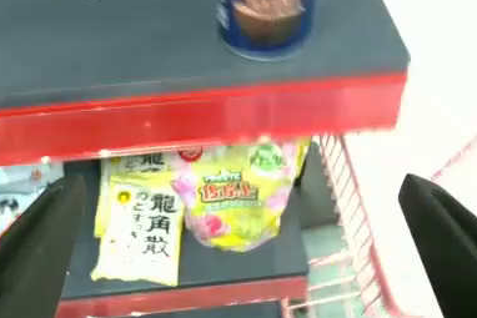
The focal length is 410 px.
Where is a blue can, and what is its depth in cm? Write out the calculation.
Position in the image: (265, 3)
Endpoints: (217, 18), (312, 18)
Size in the image = 312 - 217 = 95 px
Physical size ~ 6.0 cm
Distance from the camera = focal length * physical size / size in the image = 410 * 6.0 / 95 = 25.9 cm
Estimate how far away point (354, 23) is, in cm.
28.8
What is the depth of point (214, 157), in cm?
54.1
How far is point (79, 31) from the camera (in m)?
0.299
